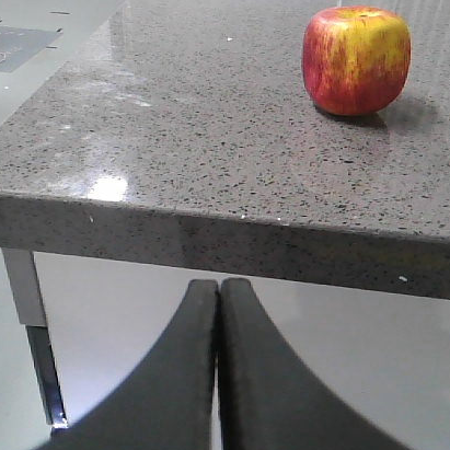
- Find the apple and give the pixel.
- <355, 45>
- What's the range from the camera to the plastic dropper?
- not in this picture
